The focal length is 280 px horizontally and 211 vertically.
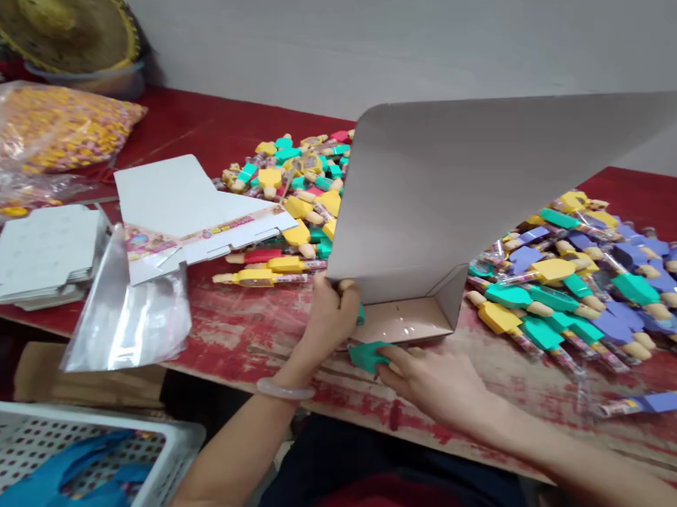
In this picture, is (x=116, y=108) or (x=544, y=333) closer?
(x=544, y=333)

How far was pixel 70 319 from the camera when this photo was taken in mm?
508

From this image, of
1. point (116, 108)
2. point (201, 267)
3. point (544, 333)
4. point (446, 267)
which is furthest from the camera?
point (116, 108)

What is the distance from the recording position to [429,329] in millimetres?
474

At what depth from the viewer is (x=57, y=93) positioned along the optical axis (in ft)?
2.624

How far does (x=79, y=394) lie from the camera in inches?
24.56

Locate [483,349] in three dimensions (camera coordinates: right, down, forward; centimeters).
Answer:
(26.7, 23.6, 48.8)

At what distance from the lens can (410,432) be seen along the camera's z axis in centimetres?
39.0

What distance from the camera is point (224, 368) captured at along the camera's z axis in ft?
1.473

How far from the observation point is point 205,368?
448 mm

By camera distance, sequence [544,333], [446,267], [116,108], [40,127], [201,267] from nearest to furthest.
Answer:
[446,267], [544,333], [201,267], [40,127], [116,108]

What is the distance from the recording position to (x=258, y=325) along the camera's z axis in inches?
19.76

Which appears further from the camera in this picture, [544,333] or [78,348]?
[544,333]

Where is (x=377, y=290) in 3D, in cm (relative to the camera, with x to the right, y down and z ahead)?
(6.4, 7.9, 44.3)

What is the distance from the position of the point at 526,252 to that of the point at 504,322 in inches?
9.58

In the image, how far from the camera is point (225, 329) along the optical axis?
0.495 m

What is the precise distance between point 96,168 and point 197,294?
609 millimetres

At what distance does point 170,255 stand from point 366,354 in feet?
1.329

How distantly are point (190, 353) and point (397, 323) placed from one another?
14.29 inches

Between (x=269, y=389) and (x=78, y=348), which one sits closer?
(x=269, y=389)

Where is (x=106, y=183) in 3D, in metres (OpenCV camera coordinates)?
(-0.607, -0.243, 0.759)

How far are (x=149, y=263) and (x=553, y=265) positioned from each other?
0.754 meters

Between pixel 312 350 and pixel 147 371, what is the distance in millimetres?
525
